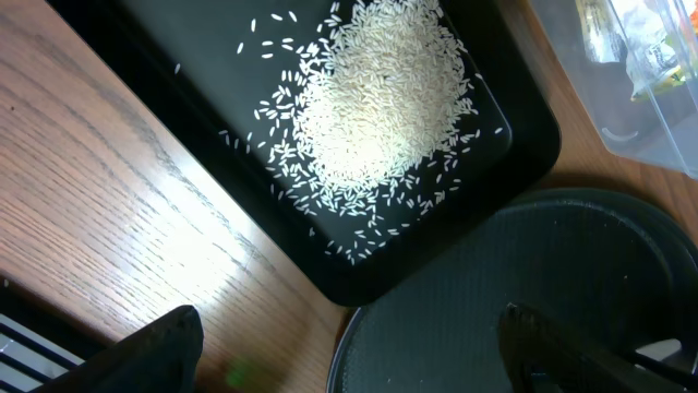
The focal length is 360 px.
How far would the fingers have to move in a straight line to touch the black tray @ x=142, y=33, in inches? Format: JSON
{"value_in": 8.6}
